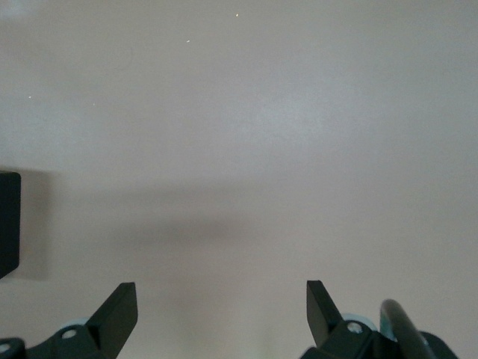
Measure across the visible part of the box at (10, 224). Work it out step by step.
Actual span: about 22.4 cm
Endpoints: (10, 171), (10, 271)
Span in pixels = 271 - 171 = 100 px
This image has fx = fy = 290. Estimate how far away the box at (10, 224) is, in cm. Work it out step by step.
Depth = focal length * actual span / span in pixels = 290 * 22.4 / 100 = 65.0 cm
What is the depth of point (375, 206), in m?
0.63
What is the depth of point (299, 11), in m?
0.58
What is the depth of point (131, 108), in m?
0.61
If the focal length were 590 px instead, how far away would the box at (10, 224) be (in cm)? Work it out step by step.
Depth = focal length * actual span / span in pixels = 590 * 22.4 / 100 = 132.2 cm
